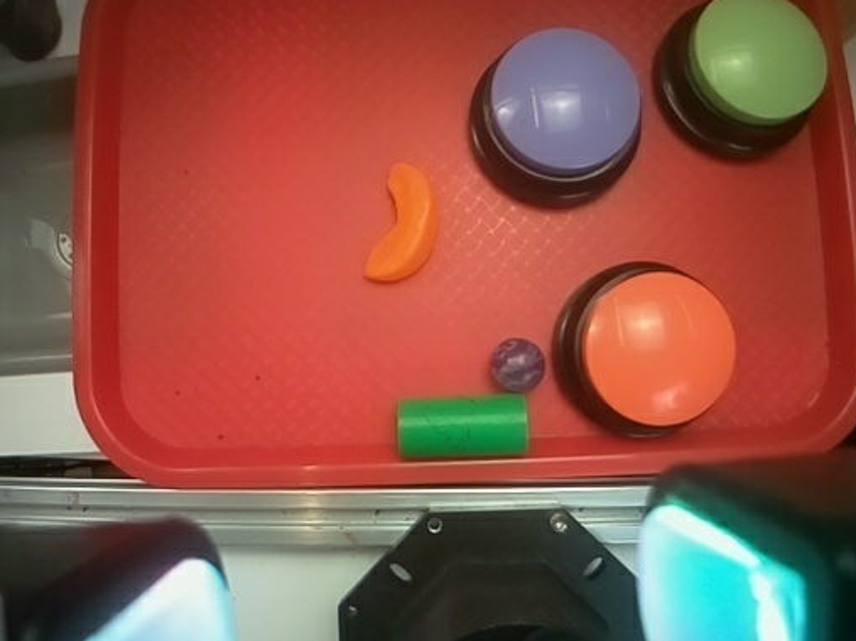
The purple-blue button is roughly 71 mm across.
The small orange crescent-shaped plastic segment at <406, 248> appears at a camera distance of 277 mm.
